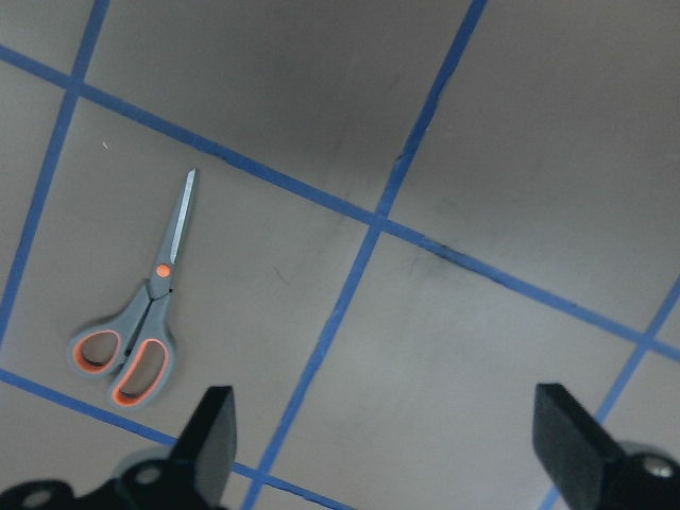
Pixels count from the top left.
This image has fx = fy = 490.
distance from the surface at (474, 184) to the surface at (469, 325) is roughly 11 cm
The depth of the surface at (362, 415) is 39 cm.
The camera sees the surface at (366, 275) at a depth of 37 cm.
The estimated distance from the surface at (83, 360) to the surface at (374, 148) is 27 cm.
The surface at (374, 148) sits 35 cm from the camera.
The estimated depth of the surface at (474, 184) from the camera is 36 cm.
